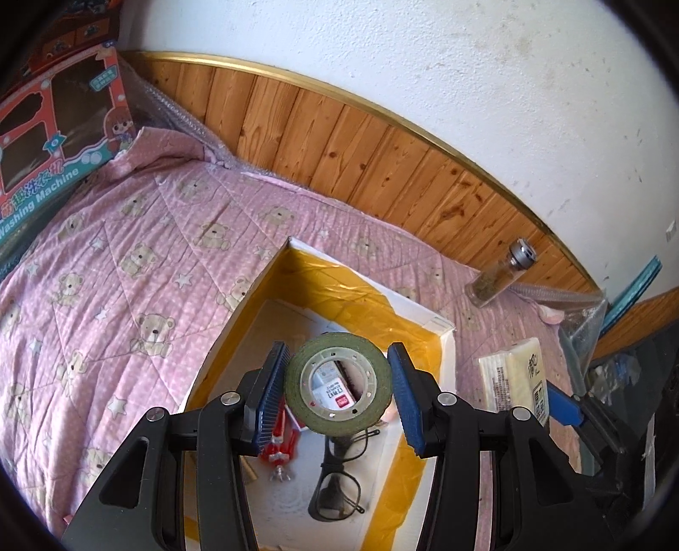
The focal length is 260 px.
lens-to-spot at <326, 291> distance: 31 centimeters
measured depth of the spot at <377, 185>: 53 centimeters
the spot at <324, 85> distance to camera: 38 centimeters
sensor-to-spot at <514, 365> distance: 11 centimeters
nearest to cam (the spot at <304, 371>|the spot at <427, 260>): The spot at <304, 371>
